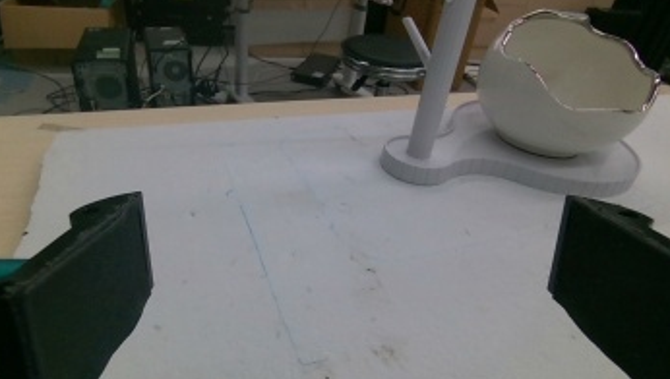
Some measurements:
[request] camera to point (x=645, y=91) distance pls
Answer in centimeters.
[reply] about 35.4 cm
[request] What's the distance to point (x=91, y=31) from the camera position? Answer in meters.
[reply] about 1.498 m
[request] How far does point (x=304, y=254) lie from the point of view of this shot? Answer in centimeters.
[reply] about 25.5 cm
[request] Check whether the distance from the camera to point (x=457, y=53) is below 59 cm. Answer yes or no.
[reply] yes
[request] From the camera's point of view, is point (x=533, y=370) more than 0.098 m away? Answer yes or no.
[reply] yes
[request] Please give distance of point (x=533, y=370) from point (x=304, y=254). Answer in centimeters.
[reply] about 13.3 cm
